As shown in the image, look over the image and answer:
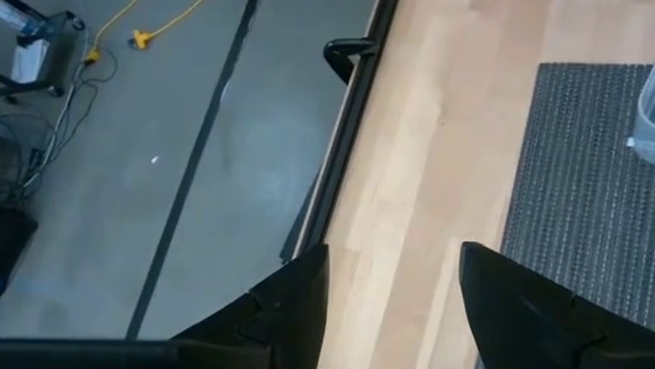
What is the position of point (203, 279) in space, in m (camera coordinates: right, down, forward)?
(-0.478, 0.368, 1.568)

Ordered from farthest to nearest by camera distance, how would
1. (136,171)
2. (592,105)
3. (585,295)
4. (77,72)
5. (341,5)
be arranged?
(77,72) > (136,171) > (341,5) > (592,105) > (585,295)

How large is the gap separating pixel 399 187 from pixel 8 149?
8.730 feet

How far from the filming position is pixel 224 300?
1494 mm

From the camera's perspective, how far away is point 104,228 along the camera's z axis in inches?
74.87

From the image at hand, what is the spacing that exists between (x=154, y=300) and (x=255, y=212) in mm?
560

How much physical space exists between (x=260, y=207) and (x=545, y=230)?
1.279 m

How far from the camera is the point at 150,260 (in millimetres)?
1710

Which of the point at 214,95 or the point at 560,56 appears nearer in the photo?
the point at 560,56

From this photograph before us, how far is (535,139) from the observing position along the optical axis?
0.416 metres

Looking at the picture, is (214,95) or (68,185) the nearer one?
(214,95)

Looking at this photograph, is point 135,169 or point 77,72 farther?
point 77,72

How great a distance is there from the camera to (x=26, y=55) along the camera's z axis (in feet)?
8.020

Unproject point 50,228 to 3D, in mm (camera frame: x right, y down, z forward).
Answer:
(-1399, 223, 2072)

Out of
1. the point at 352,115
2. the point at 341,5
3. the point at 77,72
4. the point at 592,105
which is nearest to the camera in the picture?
the point at 592,105

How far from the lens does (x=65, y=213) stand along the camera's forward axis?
206.3 cm

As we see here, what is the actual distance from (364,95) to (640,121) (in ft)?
0.990

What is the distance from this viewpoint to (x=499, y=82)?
0.455 metres

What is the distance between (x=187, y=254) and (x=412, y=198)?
138.6 cm

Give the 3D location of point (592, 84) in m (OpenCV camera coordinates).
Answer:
(0.278, -0.104, 0.406)

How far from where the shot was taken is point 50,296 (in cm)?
190.2

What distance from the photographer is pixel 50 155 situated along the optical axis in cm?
230.1

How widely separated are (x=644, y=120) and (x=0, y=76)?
3015 mm
